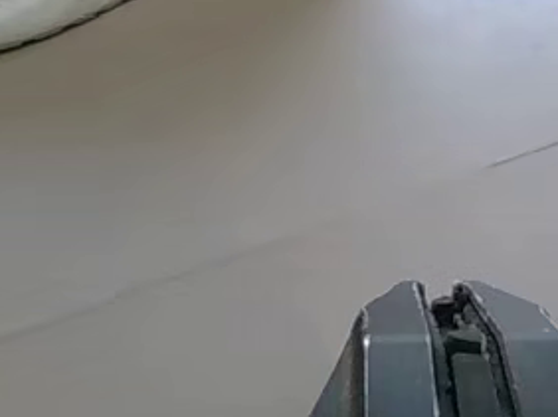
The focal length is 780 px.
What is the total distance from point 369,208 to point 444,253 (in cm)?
2.7

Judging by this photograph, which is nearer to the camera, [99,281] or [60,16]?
[99,281]

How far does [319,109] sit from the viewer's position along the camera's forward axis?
0.804 feet

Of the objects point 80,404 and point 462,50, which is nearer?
point 80,404

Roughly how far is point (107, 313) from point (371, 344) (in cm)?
12.3

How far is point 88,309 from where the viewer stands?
7.55 inches

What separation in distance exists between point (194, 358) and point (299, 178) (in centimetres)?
6.4

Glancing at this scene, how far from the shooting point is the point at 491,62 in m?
0.246

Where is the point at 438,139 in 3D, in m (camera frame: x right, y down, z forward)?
(0.045, -0.019, 0.218)

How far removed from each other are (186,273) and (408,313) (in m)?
0.116

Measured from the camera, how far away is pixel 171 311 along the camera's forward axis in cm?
18.5

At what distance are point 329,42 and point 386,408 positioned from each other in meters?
0.228

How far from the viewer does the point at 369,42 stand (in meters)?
0.277

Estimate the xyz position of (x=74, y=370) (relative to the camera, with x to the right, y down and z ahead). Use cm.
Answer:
(-4.5, 3.6, 17.8)

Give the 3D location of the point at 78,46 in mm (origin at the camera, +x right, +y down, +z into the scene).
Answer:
(-77, -63, 318)

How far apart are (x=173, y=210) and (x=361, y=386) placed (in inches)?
5.84

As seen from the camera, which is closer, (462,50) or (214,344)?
(214,344)

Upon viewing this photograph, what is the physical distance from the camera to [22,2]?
0.312 meters

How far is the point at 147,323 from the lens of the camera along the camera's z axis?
0.184m

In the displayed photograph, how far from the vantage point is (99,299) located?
0.193 meters

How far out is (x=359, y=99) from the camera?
0.803 feet
